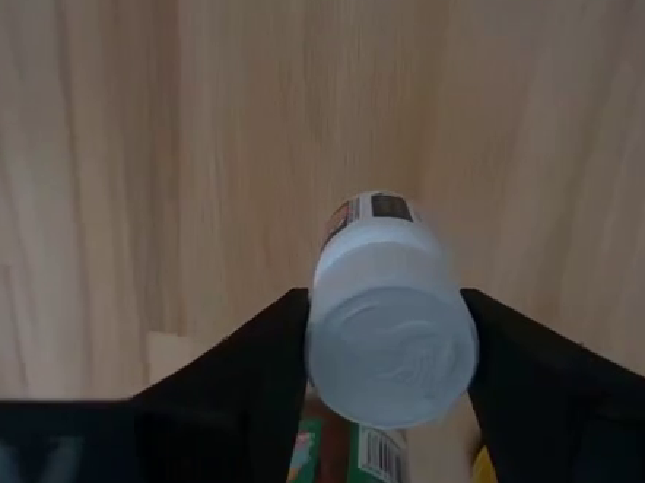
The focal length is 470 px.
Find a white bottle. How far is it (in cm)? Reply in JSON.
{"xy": [391, 336], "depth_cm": 8.7}
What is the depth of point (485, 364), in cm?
8.9
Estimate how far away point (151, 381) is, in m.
0.26
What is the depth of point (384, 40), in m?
0.19
